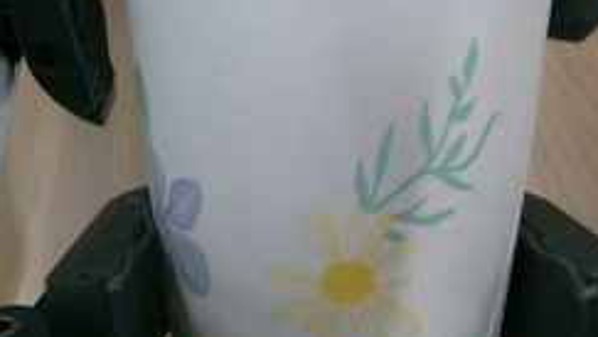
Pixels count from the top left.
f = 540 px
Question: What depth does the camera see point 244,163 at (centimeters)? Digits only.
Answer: 6.1

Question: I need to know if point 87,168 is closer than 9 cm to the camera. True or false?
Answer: false

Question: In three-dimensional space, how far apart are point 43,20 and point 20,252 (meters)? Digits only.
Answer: 0.144

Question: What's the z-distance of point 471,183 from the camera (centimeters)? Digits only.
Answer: 6.3

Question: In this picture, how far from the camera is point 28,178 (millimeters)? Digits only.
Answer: 215

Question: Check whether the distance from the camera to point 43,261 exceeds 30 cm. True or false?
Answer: false

